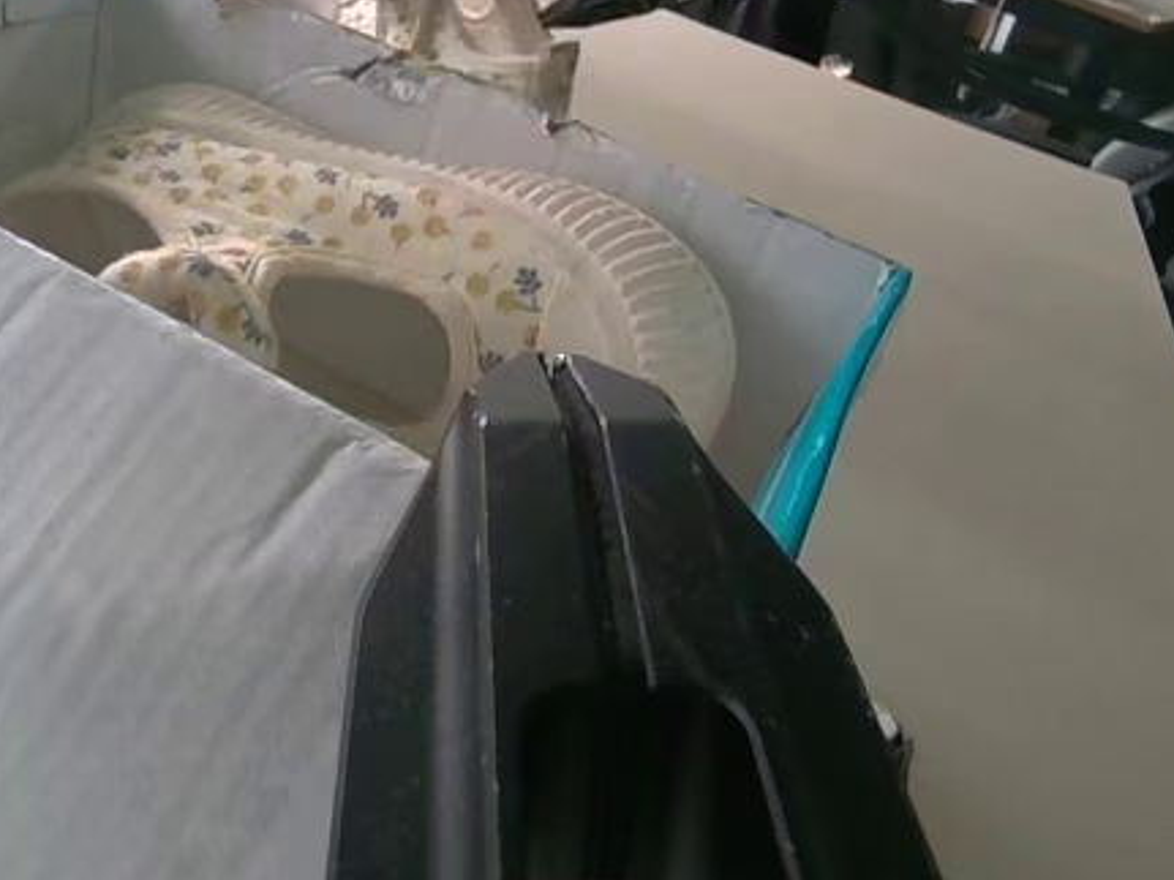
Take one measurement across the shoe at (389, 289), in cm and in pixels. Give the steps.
True span ≈ 18.4 cm
Edge pixels: (9, 188), (730, 380)
Span in the image = √((730 - 9)² + (380 - 188)²) = 746 px
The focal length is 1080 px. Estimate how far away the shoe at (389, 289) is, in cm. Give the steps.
Depth = focal length × true span / span in the image = 1080 × 18.4 / 746 = 26.6 cm
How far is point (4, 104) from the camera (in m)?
0.290
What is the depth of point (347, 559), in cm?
11.6
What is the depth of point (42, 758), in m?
0.108
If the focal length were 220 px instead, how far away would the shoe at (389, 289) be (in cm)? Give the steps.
Depth = focal length × true span / span in the image = 220 × 18.4 / 746 = 5.4 cm
